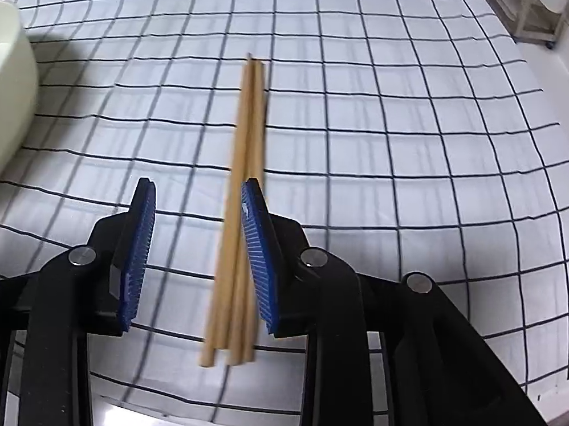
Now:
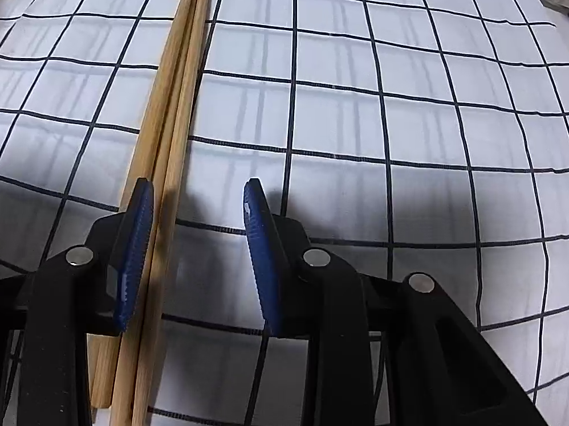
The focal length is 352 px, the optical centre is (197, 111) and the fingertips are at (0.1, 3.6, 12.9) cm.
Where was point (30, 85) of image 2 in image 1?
[137, 140]
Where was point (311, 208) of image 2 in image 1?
[345, 230]
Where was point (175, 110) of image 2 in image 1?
[253, 156]
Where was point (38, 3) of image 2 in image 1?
[126, 75]
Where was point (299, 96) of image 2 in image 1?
[331, 141]
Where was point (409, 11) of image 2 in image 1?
[407, 69]
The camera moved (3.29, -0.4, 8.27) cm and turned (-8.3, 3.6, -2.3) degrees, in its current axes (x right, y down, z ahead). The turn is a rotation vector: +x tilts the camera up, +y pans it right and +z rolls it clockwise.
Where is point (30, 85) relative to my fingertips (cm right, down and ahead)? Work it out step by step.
In image 1: (137, 140)
Lens distortion: too large to triangulate
Estimated depth ≈ 18.8 cm
Right of the camera ≈ -9.7 cm
Down from the camera ≈ -1.5 cm
Offset = (right, down, depth) − fingertips = (-9.7, -1.5, 18.8) − (0.1, 3.6, 12.9) = (-9.8, -5.1, 5.9) cm
Between the fingers? no
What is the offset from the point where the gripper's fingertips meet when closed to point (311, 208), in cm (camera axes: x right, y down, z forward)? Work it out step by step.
In image 1: (345, 230)
Lens distortion: too large to triangulate
Estimated depth ≈ 13.5 cm
Right of the camera ≈ 4.6 cm
Down from the camera ≈ 4.0 cm
Offset = (right, down, depth) − fingertips = (4.6, 4.0, 13.5) − (0.1, 3.6, 12.9) = (4.5, 0.4, 0.6) cm
Between the fingers? maybe
